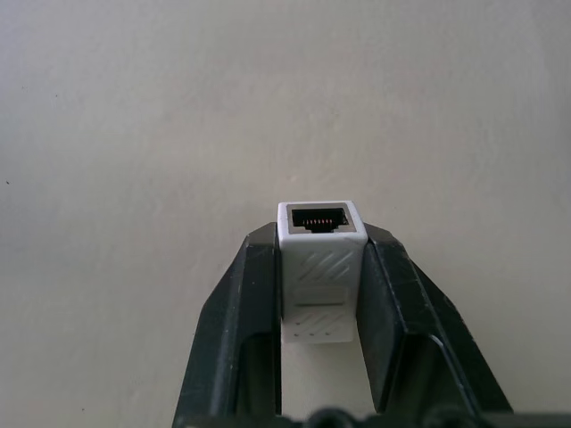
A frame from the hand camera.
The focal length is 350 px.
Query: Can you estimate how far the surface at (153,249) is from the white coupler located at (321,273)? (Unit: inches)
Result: 2.3 inches
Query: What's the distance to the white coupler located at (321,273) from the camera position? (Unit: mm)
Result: 82 millimeters
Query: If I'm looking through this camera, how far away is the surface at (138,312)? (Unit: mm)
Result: 102 millimeters
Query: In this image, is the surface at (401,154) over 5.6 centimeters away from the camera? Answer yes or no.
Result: Yes
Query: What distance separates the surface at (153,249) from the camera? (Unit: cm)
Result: 11.0 centimeters
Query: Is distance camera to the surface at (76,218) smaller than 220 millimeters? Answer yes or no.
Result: Yes
